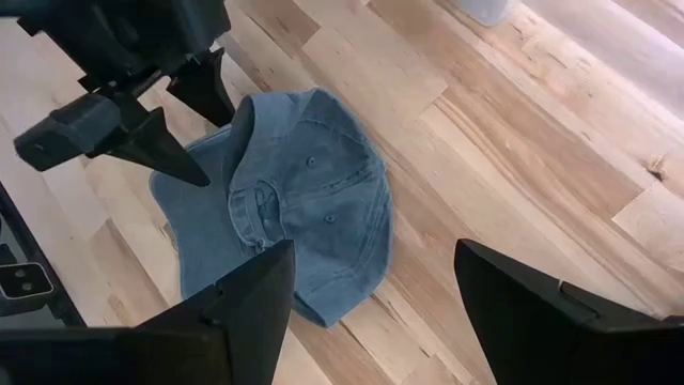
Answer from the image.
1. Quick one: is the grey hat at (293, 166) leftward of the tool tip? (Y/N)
Y
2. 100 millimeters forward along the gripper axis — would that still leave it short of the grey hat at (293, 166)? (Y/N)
Y
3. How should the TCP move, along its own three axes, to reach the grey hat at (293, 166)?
left: 63 millimeters, then down: 38 millimeters, then forward: 230 millimeters
